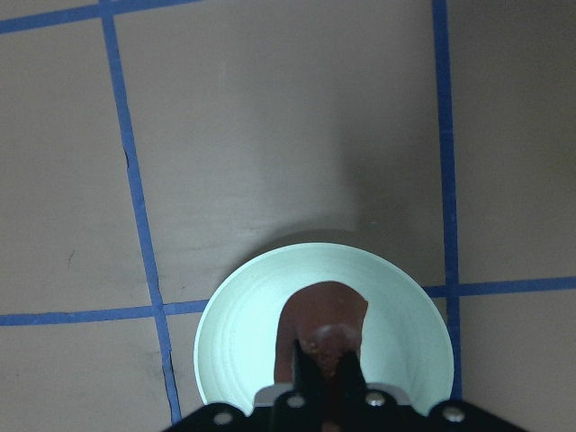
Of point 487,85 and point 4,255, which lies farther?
point 4,255

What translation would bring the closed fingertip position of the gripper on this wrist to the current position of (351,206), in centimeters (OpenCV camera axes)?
(3.4, -6.5, 16.1)

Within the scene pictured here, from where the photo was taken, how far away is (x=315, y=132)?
31.4 centimetres

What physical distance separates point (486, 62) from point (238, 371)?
0.305 m

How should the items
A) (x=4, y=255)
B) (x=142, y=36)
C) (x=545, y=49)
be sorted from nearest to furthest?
(x=545, y=49) < (x=142, y=36) < (x=4, y=255)

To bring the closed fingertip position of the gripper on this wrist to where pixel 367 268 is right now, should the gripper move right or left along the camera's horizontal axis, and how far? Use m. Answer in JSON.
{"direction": "right", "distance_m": 0.047}

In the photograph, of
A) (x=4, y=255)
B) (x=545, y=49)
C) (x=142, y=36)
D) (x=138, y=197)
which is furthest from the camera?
(x=4, y=255)

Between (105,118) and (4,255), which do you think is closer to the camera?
(105,118)

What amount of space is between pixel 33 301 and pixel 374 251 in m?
0.298

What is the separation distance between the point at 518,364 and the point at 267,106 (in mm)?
285

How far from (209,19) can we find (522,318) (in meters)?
0.330

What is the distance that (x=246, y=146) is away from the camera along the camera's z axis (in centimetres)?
32.1

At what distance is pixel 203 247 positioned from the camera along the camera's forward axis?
1.115ft

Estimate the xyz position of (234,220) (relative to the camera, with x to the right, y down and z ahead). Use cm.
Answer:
(-4.6, 0.5, 33.3)

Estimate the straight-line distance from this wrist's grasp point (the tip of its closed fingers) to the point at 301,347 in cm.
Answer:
1.6

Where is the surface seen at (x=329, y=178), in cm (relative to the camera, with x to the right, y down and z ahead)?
(2.9, -2.8, 31.9)

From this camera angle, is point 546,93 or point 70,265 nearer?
point 546,93

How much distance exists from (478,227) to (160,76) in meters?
0.267

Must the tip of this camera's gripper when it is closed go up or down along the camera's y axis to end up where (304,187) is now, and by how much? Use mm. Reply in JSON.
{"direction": "up", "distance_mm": 80}

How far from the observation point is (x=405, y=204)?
1.041 feet

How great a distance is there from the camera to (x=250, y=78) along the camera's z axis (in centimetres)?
31.1

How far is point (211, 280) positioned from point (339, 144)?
151 millimetres

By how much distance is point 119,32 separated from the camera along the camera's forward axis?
1.029 feet

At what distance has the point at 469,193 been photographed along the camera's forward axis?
0.311m

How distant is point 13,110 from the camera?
33.3 centimetres

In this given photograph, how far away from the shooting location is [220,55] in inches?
12.18

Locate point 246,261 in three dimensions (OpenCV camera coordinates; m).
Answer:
(-0.037, 0.038, 0.339)
